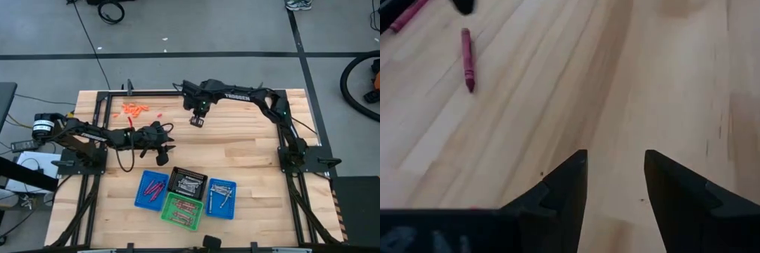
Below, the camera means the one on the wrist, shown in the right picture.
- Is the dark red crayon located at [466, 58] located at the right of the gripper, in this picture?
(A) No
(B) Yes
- (A) No
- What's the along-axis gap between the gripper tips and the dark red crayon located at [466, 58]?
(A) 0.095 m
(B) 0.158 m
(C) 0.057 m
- (B) 0.158 m
